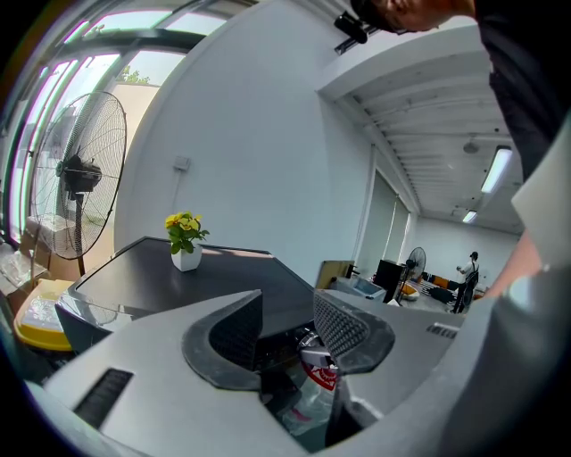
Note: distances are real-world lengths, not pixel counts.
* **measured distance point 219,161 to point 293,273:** 791 millimeters
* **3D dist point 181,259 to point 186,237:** 58 millimeters
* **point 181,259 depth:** 280 millimeters
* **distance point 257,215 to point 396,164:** 2591 millimeters
